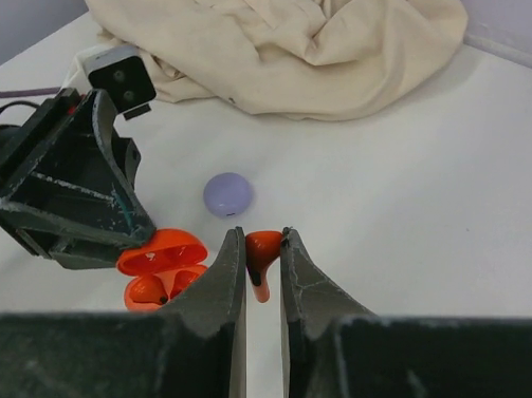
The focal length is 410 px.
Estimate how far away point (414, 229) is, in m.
0.39
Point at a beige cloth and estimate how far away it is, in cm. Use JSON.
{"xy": [325, 46], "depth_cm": 47.6}
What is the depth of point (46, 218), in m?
0.21
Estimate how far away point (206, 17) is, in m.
0.54
